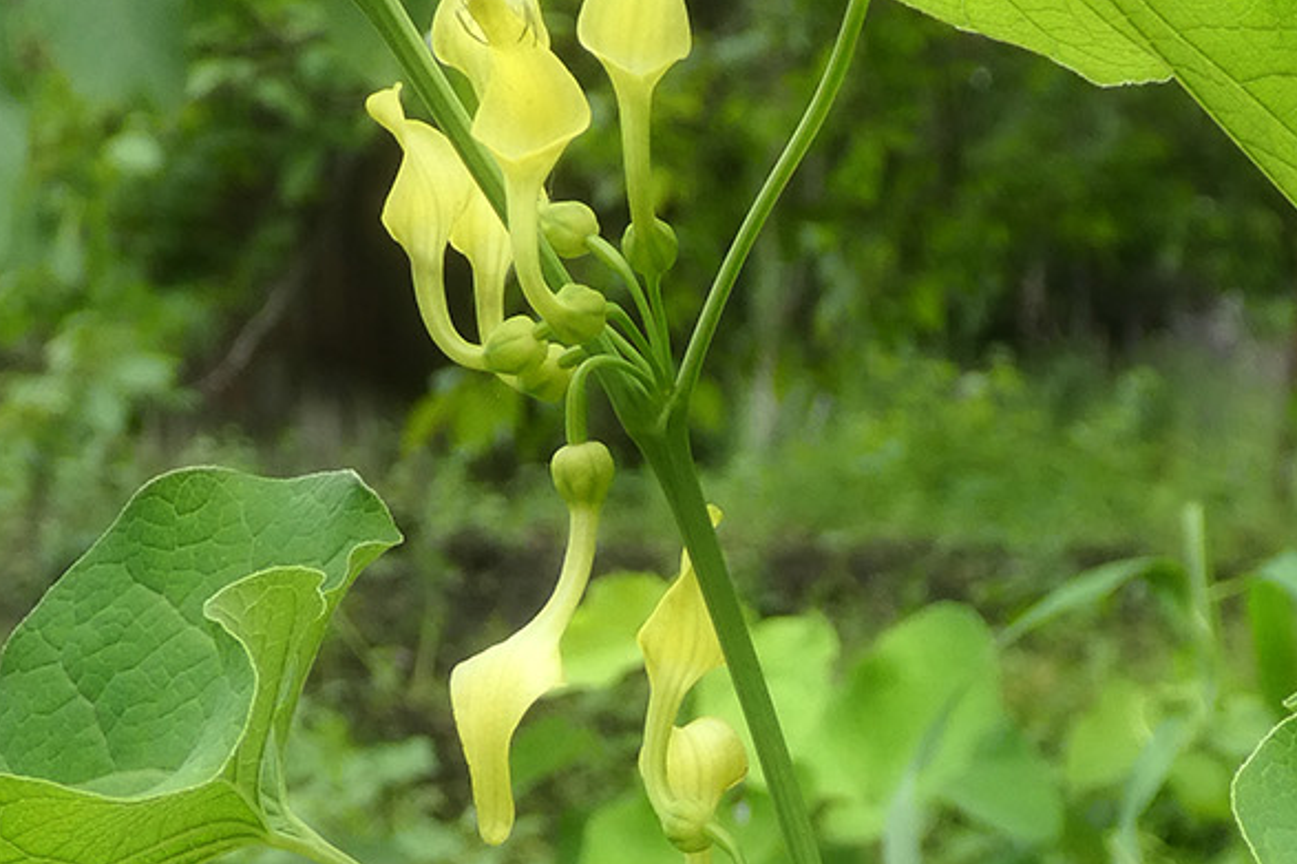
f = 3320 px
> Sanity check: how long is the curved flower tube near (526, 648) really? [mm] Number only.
28
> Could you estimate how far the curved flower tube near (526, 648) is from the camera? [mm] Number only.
231
